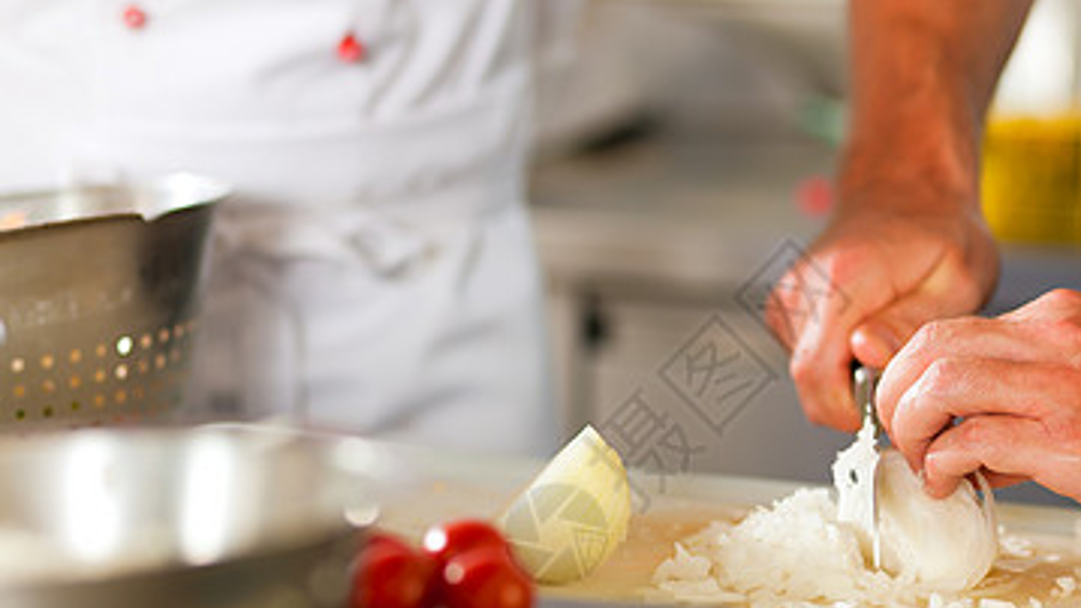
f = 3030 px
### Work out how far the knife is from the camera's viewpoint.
1.53 m.

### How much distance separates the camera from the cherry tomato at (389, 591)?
1.00 m.

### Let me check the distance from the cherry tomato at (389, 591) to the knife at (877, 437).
0.57 m.

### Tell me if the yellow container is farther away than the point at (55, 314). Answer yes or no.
Yes.

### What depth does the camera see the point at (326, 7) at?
1.67 m.

